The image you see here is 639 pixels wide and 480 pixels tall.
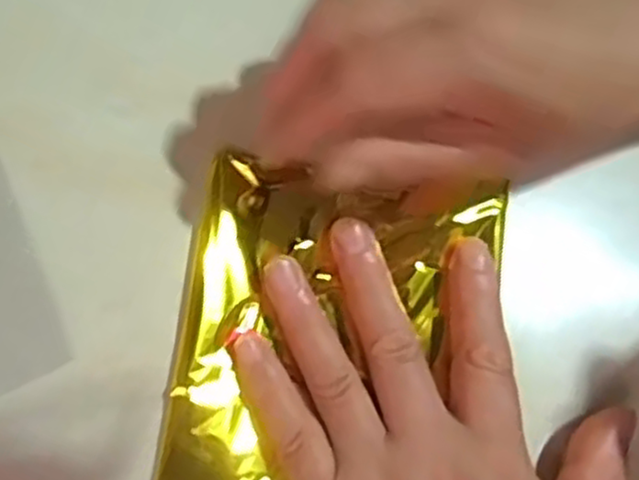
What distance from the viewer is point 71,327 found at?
10.21 inches

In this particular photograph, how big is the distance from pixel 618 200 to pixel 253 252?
170mm

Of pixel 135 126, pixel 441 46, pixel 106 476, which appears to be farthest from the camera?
pixel 135 126

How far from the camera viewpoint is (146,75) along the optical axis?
291 millimetres

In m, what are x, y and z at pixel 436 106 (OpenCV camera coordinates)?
(0.035, -0.041, 0.223)

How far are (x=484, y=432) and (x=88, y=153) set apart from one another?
0.177m

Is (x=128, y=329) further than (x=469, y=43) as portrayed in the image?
Yes

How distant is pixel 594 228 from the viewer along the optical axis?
1.128 ft

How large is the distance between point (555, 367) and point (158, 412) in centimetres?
15.3

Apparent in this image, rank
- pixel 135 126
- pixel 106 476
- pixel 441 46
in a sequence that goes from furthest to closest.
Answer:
pixel 135 126, pixel 106 476, pixel 441 46

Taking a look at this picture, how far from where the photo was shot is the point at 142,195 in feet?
0.906

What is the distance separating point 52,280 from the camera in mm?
263

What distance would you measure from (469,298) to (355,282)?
0.134 feet

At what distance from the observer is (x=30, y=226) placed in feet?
0.876

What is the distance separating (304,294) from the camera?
26.8 centimetres

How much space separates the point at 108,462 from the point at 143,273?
0.068 meters

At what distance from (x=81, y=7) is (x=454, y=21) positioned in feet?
0.545

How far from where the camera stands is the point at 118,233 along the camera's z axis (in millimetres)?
271

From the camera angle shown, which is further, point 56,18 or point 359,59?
point 56,18

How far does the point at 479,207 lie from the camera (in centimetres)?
29.1

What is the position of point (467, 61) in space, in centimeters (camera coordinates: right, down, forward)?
(4.3, -5.3, 21.7)

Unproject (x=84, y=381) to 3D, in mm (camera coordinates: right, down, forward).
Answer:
(-86, 52, 255)
